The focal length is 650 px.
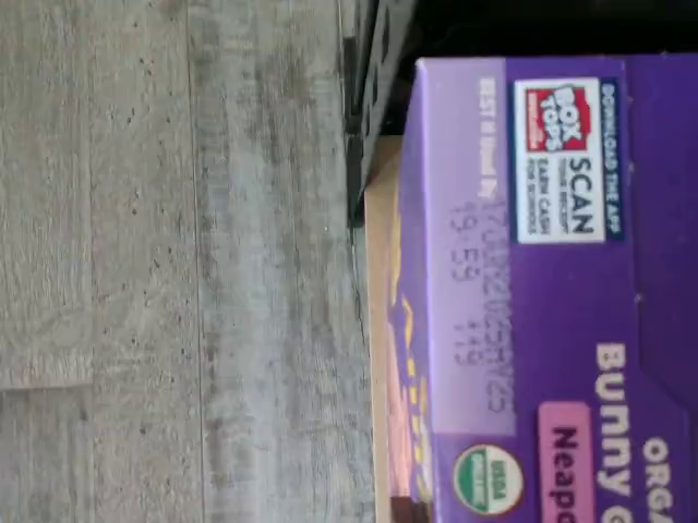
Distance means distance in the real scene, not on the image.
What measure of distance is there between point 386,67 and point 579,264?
3.71 inches

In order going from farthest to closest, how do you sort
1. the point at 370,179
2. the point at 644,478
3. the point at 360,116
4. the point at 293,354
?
the point at 293,354 → the point at 360,116 → the point at 370,179 → the point at 644,478

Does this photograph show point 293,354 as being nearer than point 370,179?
No

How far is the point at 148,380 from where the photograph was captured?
35.9 cm

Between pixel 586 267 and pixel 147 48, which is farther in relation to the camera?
pixel 147 48

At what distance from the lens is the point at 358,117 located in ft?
1.134

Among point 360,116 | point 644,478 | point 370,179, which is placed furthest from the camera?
point 360,116

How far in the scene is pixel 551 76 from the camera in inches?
3.95

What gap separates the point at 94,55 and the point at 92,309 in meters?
0.143

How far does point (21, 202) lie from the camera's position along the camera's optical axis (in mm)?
363

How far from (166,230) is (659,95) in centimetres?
30.8

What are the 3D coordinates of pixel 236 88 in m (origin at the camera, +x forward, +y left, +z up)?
(0.377, 0.070, 0.105)

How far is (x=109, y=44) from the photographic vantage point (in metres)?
0.373

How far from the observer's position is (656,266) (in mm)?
98

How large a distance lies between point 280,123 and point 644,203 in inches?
11.85

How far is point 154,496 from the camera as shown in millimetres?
354

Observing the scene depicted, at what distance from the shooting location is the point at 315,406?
1.197 feet

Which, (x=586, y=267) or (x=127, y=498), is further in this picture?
(x=127, y=498)

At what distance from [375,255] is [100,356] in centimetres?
16.7

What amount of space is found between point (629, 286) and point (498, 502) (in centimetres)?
3.7

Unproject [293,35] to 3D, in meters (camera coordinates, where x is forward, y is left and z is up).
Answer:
(0.382, 0.037, 0.137)

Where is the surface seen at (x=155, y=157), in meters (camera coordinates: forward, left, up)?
(0.370, 0.114, 0.065)

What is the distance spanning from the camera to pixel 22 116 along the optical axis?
0.367m
